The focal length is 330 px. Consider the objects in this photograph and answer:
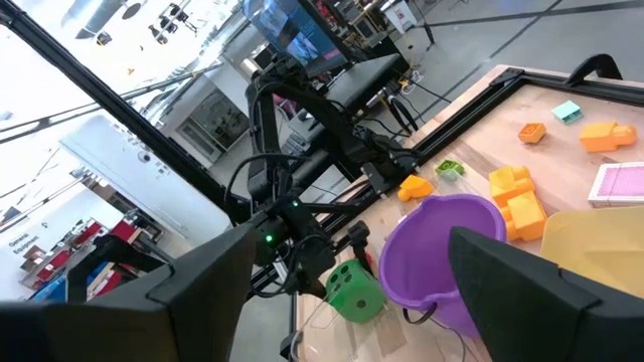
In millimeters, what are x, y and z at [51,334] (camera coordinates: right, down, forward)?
(-30, 17, 36)

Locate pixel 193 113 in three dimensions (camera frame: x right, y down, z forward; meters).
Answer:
(-2.000, -1.085, 5.056)

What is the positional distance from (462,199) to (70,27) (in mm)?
3755

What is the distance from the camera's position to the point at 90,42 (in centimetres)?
326.0

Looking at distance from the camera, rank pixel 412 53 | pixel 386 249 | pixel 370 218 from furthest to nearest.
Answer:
pixel 412 53 > pixel 370 218 > pixel 386 249

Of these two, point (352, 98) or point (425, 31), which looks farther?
point (425, 31)

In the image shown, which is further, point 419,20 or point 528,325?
point 419,20

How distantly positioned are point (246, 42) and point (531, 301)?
5544mm

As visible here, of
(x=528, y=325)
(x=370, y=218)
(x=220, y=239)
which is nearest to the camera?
(x=528, y=325)

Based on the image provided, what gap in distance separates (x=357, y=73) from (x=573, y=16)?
2299mm

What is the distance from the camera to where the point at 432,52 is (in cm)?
420.8

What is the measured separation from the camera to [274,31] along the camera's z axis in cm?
127.0

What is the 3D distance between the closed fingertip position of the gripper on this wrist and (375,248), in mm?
619

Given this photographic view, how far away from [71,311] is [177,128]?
546.7 centimetres

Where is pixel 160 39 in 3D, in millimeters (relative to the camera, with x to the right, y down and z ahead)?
(-2053, -1814, 4111)

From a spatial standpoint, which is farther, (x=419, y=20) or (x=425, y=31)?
(x=419, y=20)

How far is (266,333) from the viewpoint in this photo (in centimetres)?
249.8

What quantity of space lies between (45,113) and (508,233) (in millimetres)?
4114

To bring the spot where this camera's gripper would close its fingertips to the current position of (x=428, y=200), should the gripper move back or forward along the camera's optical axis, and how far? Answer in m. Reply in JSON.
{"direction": "forward", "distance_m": 0.355}

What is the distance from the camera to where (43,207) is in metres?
3.669

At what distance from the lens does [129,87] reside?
4.081m

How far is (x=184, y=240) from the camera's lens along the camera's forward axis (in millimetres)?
4432

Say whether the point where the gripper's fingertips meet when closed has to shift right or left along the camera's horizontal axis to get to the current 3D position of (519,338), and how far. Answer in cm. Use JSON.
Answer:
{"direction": "right", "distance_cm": 3.4}

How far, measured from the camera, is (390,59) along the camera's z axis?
3.926 feet

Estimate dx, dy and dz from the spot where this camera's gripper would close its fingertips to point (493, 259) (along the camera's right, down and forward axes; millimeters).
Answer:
(32, 1, -27)

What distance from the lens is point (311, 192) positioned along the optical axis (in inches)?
50.87

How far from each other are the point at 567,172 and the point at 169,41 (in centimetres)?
486.5
